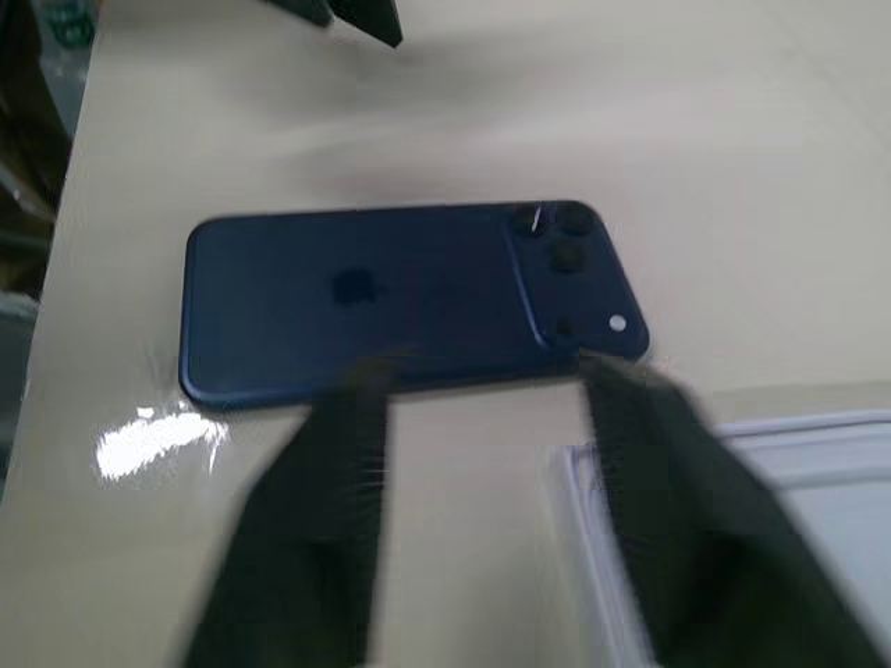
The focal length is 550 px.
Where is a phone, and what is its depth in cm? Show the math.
Location: (478, 292)
Opposite edges: (183, 316), (625, 279)
Span in the image = √((625 − 183)² + (316 − 279)²) = 444 px
True span ≈ 15.7 cm
Distance from the camera = focal length × true span / span in the image = 550 × 15.7 / 444 = 19.4 cm
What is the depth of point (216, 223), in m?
0.20
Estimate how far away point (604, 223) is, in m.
0.23
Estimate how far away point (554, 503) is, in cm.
15.5
